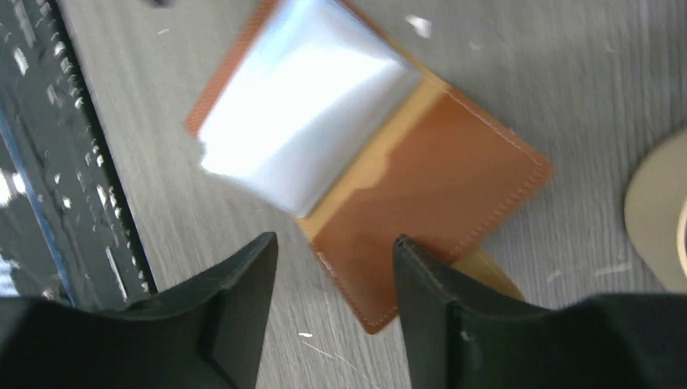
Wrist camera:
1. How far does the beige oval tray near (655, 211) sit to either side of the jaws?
Close to 127 millimeters right.
